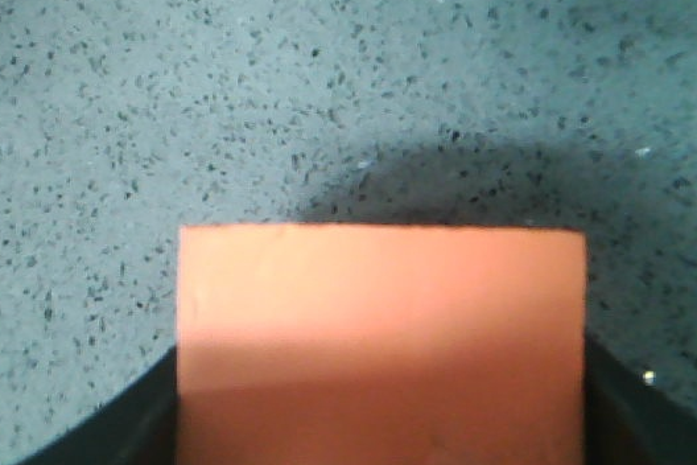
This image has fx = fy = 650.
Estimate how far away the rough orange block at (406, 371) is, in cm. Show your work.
Physical size ≈ 5.4 cm
Endpoints: (178, 371), (581, 371)
Apparent size = 581 - 178 = 403 px
Depth = focal length * physical size / apparent size = 650 * 5.4 / 403 = 8.7 cm
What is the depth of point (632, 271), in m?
0.15
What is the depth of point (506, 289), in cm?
8.9
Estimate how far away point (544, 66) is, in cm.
16.3
